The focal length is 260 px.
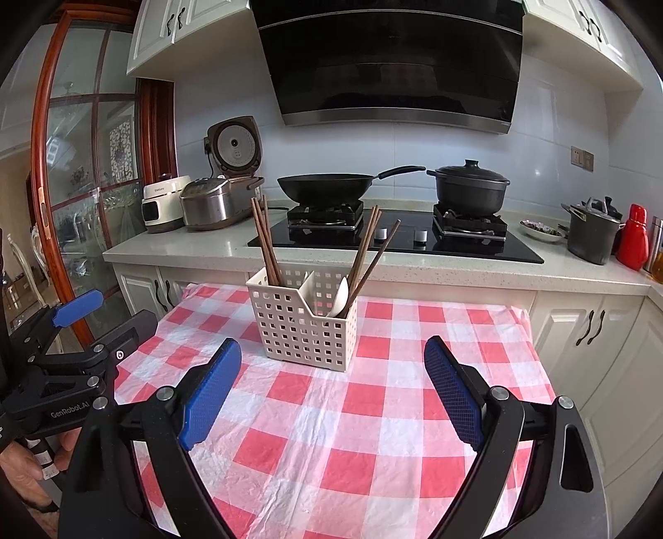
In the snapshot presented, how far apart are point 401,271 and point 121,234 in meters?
1.558

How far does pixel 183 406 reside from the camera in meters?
0.068

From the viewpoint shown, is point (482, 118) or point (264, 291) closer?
point (264, 291)

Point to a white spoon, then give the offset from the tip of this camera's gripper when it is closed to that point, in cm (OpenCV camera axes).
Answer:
(340,297), offset (0.9, -0.5, 21.7)

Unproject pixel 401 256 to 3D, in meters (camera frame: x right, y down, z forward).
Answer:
(0.154, -0.039, 0.558)

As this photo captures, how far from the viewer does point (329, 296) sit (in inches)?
16.39

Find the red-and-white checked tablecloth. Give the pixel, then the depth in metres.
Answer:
[344, 435], 0.279 metres

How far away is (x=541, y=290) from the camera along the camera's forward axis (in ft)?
1.554

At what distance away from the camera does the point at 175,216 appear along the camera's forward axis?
0.926m

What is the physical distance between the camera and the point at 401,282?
1.741ft

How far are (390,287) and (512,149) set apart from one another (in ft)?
2.928

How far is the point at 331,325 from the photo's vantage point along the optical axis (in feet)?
1.123

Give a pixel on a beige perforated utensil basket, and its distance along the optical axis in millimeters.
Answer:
(305, 328), 358 millimeters

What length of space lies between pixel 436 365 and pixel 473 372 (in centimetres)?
2.2

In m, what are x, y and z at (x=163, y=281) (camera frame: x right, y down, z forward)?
(-0.585, 0.025, 0.745)

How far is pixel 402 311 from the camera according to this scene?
52.8cm

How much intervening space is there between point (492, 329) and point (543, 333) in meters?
0.287

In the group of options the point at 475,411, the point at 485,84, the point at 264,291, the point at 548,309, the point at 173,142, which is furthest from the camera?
the point at 173,142

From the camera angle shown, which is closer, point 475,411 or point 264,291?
point 475,411

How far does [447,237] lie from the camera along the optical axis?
26.32 inches
